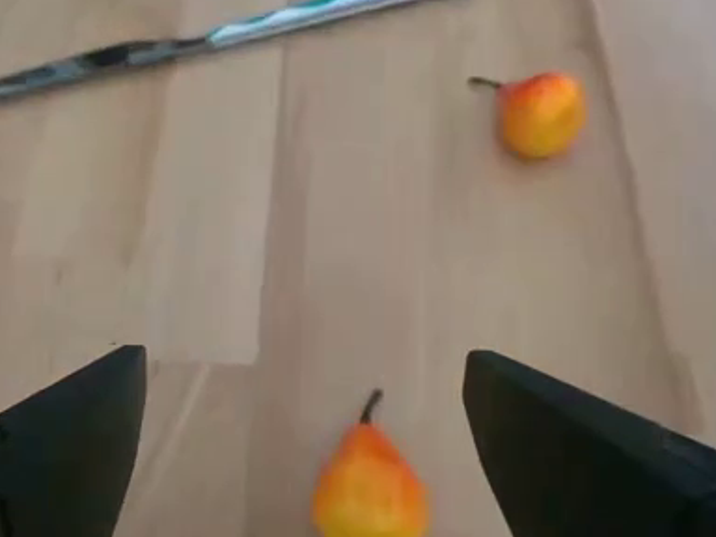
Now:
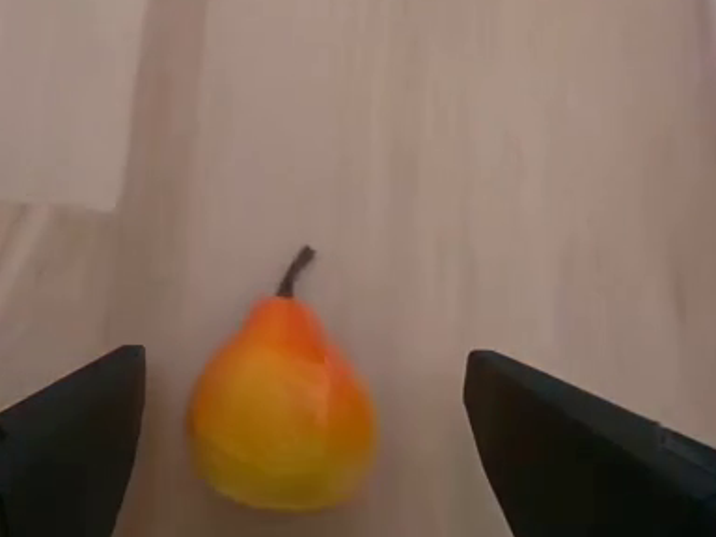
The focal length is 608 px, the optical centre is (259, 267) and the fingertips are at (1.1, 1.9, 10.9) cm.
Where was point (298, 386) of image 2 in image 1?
[379, 479]
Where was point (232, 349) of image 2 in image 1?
[334, 461]
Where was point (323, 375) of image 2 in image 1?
[395, 471]
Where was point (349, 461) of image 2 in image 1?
[412, 528]
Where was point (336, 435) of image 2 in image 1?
[405, 512]
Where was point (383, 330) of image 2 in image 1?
[430, 447]
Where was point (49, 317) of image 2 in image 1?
[213, 441]
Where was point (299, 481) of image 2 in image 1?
out of view
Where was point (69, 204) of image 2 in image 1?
[223, 361]
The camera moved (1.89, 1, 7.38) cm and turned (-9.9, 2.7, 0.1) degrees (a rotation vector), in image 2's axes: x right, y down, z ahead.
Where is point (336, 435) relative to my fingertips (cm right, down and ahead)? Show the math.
Match in image 1: (405, 512)
Lens distortion: small
Corrected for the turn = (405, 512) rotated by (9.9, -2.7, -0.1) degrees = (369, 395)
Disparity in y = 395 − 435 = -40 px
Pixels from centre = 395 − 267 = 128 px
Depth = (focal length × move down − pixels from centre × move ahead) / disparity = (608 × 1 − 128 × 7.38) / (-40) = (608 − 944.64) / (-40) = -336.64 / (-40) = 8.4 cm
Right of the camera = (x − centre x) × depth / focal length = (336 − 259) × 8.4 / 608 = 1.1 cm
Down from the camera = (y − centre y) × depth / focal length = (435 − 267) × 8.4 / 608 = 2.3 cm
From the fingertips = (right, down, depth) − fingertips = (1.1, 2.3, 8.4) − (1.1, 1.9, 10.9) = (0.0, 0.4, -2.5) cm
Would closing now pinch that exact spot? maybe
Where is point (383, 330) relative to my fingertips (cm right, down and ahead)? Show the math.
Match in image 1: (430, 447)
Lens distortion: small, but there's too little parallax to triangulate reliably
Depth ≈ 12.4 cm
Right of the camera = (x − centre x) × depth / focal length = (383 − 259) × 12.4 / 608 = 2.5 cm
Down from the camera = (y − centre y) × depth / focal length = (330 − 267) × 12.4 / 608 = 1.3 cm
From the fingertips = (right, down, depth) − fingertips = (2.5, 1.3, 12.4) − (1.1, 1.9, 10.9) = (1.4, -0.6, 1.5) cm
Would closing now pinch that exact spot? no
